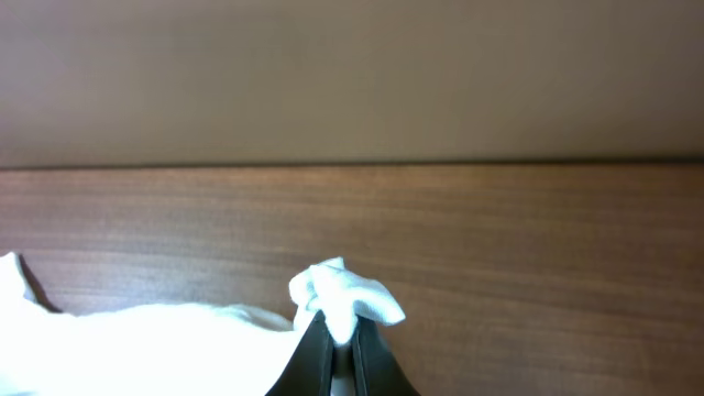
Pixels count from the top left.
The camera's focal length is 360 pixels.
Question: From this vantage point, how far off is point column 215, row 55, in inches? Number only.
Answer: 8.9

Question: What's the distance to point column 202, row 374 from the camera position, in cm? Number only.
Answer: 29.4

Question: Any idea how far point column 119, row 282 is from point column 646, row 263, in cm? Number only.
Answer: 47.1

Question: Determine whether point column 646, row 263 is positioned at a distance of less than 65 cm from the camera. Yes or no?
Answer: Yes

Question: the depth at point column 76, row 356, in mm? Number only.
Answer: 317

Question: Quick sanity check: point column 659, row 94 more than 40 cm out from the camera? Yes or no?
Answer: No

